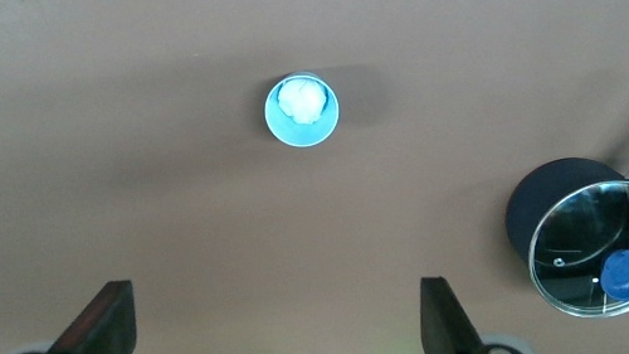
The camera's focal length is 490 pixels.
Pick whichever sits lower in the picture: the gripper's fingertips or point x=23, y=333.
point x=23, y=333
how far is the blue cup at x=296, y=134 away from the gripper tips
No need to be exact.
39 cm
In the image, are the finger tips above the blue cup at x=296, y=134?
no
